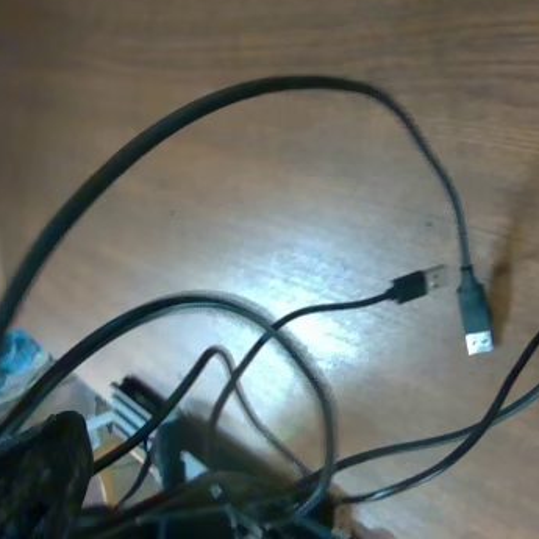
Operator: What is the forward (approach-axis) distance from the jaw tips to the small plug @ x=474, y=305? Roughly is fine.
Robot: 163 mm
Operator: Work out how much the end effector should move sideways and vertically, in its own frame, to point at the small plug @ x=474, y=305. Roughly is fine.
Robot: right by 71 mm, down by 64 mm
